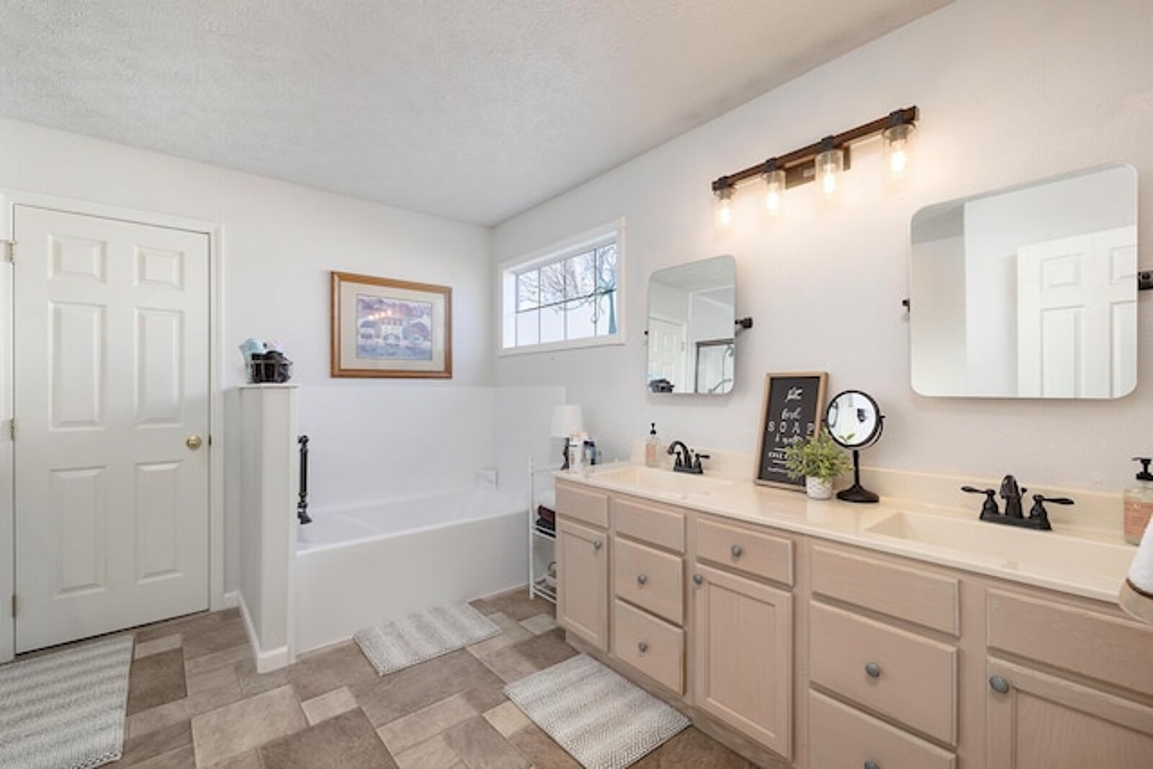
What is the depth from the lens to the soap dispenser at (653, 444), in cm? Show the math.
Edges: (653, 422), (652, 466)
Physical size across the line of sight ≈ 23.1 cm
Size in pixels = √((653 − 652)² + (466 − 422)²) = 44 px
Focal length ≈ 490 px
Depth = focal length × physical size / size in pixels = 490 × 23.1 / 44 = 257.2 cm
